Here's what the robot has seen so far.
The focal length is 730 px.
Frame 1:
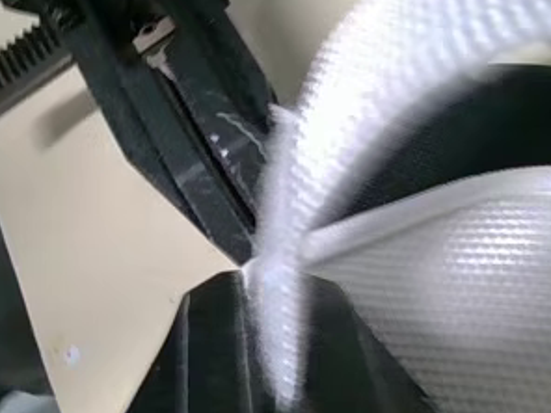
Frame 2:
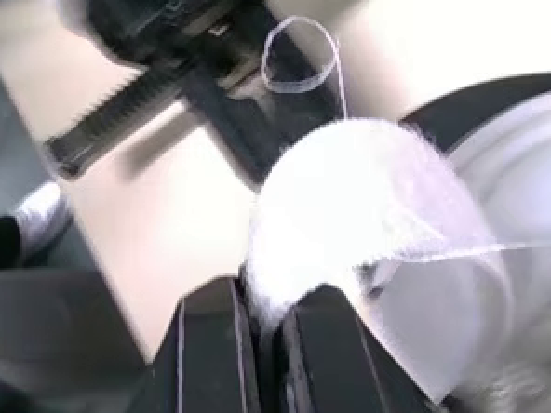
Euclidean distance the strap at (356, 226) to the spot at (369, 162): 0.4in
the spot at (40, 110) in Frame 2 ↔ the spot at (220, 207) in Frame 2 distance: 3.9in
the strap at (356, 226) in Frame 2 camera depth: 3.3in
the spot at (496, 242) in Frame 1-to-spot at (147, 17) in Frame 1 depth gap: 1.7in
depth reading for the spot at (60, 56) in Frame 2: 11.4in
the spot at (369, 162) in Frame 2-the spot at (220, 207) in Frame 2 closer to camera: the spot at (369, 162) in Frame 2
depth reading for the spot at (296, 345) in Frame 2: 3.1in
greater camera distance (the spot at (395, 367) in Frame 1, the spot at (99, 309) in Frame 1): the spot at (99, 309) in Frame 1
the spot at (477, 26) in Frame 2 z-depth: 8.8in
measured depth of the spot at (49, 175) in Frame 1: 8.1in
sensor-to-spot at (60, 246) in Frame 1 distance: 7.7in
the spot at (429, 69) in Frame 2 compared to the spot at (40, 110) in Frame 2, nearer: the spot at (429, 69) in Frame 2
